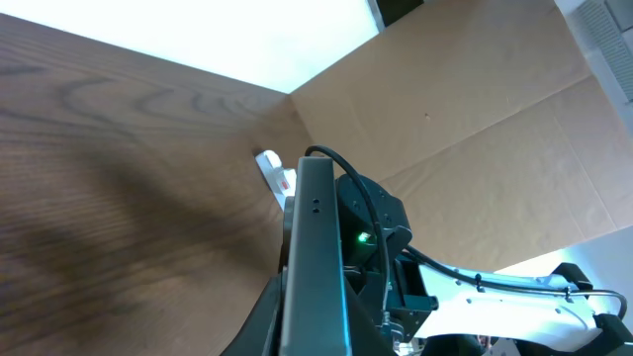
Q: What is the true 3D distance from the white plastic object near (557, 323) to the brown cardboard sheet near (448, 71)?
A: That's roughly 78.9 centimetres.
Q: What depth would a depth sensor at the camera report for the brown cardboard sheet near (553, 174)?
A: The brown cardboard sheet near (553, 174) sits about 87.0 centimetres away.
